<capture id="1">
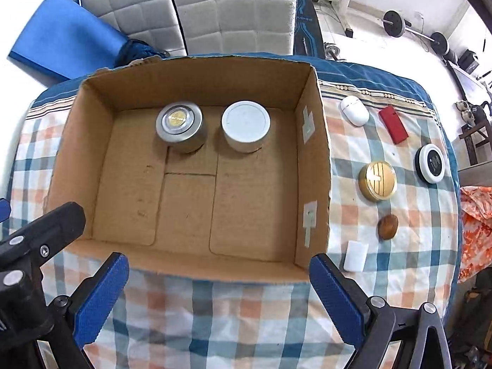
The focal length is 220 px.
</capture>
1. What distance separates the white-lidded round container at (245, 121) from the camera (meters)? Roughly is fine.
around 0.28 m
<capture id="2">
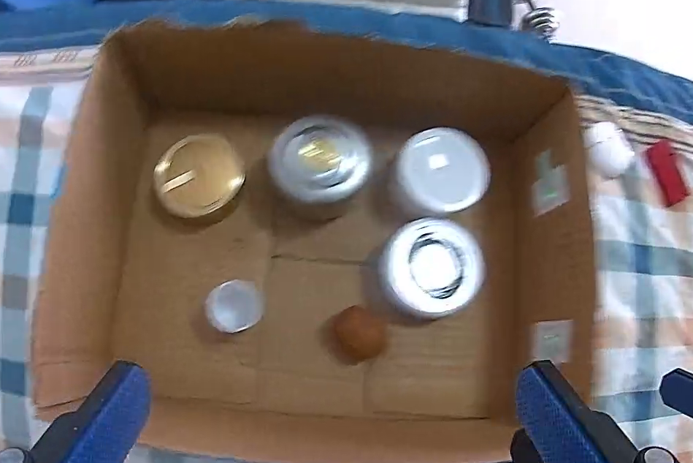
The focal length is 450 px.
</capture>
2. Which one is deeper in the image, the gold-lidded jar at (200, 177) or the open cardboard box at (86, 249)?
the gold-lidded jar
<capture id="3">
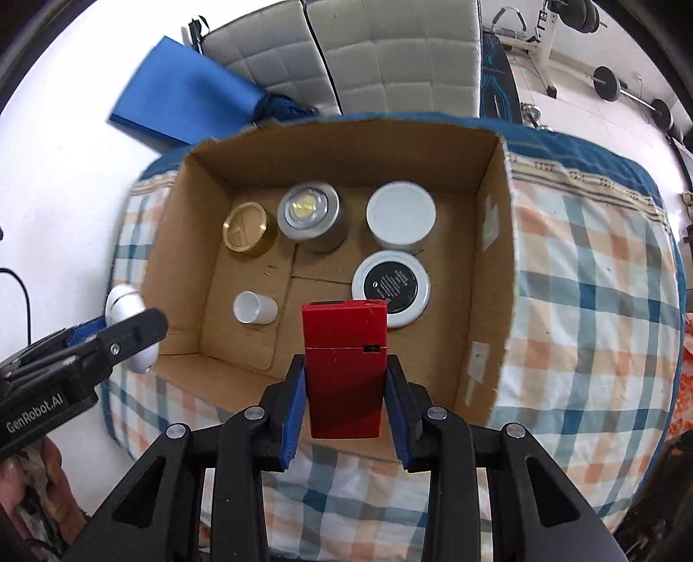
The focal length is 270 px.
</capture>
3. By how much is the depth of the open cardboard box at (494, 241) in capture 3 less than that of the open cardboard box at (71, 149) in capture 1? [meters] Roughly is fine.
0.08 m
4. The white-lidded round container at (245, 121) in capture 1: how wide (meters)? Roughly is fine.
around 0.07 m
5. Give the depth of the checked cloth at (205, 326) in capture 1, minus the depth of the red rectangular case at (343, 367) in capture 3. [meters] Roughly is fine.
0.16 m
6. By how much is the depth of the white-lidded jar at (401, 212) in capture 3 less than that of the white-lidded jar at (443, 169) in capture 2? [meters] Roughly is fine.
0.09 m
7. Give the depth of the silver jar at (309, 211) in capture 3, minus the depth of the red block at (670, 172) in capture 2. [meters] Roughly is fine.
-0.13 m
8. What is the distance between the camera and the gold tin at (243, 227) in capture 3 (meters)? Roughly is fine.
around 0.29 m
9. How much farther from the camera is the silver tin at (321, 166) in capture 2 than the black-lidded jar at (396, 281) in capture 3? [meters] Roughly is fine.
0.06 m
